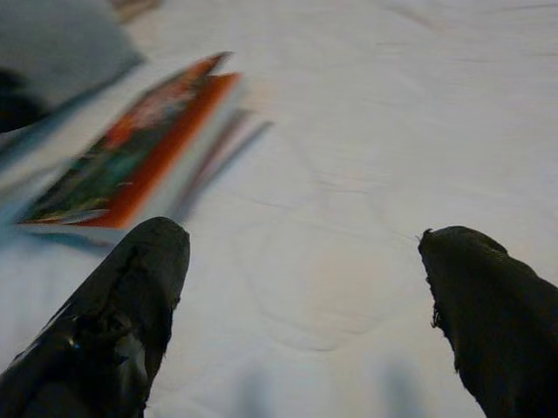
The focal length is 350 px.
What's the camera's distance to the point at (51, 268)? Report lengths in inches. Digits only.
11.0
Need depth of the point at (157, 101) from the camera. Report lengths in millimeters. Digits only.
331
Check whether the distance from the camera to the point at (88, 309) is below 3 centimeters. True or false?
False.
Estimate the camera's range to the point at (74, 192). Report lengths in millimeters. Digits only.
278
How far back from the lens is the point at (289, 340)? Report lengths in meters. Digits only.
0.224
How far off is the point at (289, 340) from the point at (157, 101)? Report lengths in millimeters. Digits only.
244
